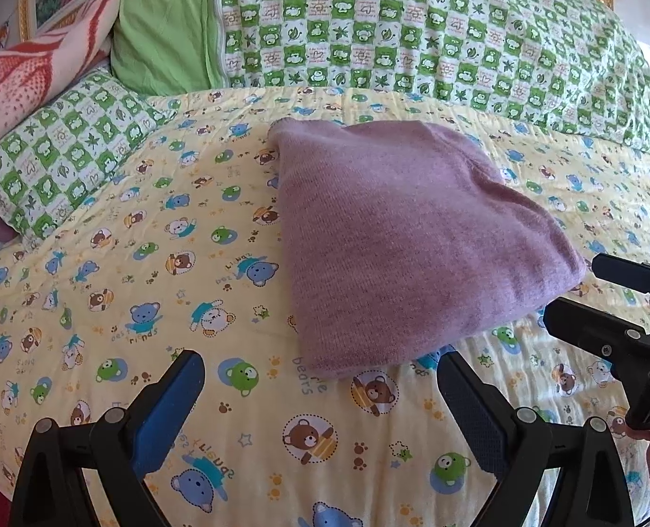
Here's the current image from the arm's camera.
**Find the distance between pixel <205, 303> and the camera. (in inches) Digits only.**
8.7

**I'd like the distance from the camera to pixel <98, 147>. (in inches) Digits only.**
13.1

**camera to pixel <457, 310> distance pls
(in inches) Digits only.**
6.1

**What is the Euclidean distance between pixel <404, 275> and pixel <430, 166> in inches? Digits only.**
5.4

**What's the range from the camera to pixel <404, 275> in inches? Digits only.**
6.4

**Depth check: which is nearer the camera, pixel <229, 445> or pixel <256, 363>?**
pixel <229, 445>

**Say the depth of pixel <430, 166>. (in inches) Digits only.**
9.7

